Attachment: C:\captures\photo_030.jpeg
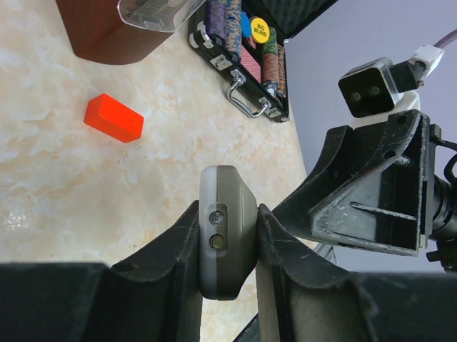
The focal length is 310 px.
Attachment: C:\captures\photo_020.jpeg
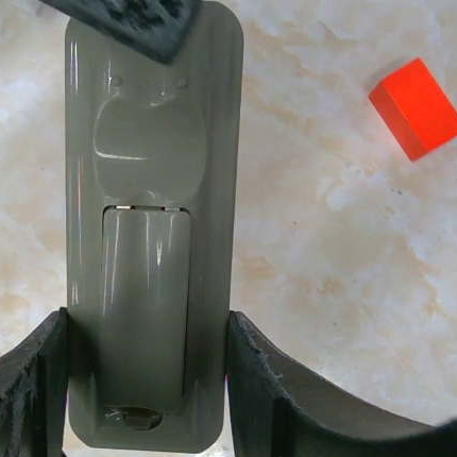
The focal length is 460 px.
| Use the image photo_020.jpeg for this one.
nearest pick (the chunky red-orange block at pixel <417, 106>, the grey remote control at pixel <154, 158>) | the grey remote control |
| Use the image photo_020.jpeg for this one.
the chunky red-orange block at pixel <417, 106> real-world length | 2.0 in |
